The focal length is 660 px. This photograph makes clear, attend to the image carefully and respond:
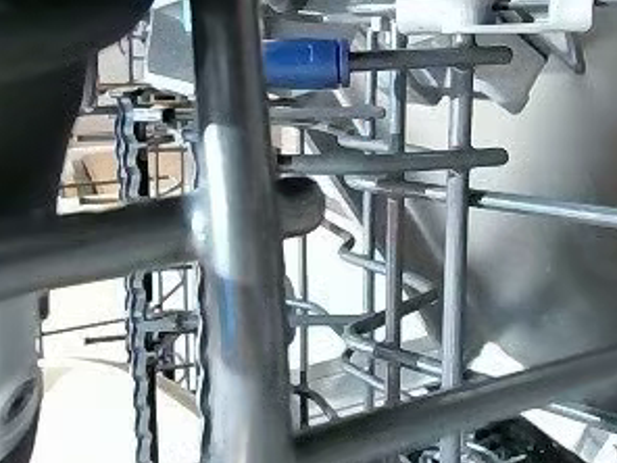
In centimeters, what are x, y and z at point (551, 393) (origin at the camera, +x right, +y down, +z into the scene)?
(3.1, 2.0, 8.5)

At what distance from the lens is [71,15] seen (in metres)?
0.058

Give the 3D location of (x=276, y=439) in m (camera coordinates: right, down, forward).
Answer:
(-0.003, 0.020, 0.065)

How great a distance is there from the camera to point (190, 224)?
66 millimetres

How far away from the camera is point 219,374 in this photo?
6.4 cm

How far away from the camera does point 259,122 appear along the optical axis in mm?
64

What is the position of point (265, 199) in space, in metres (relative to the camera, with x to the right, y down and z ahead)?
(-0.004, -0.003, 0.064)

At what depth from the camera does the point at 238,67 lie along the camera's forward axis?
6.2 cm

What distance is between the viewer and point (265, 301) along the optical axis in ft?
0.212

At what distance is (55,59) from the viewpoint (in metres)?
0.060

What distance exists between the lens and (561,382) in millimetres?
86

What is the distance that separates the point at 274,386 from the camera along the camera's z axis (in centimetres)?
6.5
